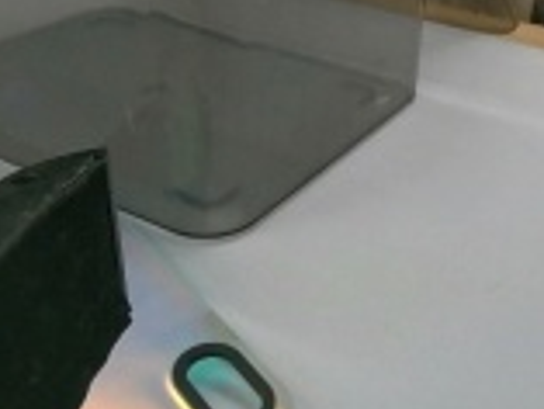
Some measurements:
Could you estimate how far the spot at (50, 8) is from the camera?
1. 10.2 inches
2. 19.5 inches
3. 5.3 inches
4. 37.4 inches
1. 10.2 inches
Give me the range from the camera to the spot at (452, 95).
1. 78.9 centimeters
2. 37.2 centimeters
2. 37.2 centimeters
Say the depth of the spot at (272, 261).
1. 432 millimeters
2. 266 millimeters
2. 266 millimeters
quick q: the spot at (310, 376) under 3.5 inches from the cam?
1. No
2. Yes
1. No
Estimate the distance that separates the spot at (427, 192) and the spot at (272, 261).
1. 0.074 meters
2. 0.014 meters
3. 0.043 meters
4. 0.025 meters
1. 0.074 meters
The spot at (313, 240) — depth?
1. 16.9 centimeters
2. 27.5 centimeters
2. 27.5 centimeters
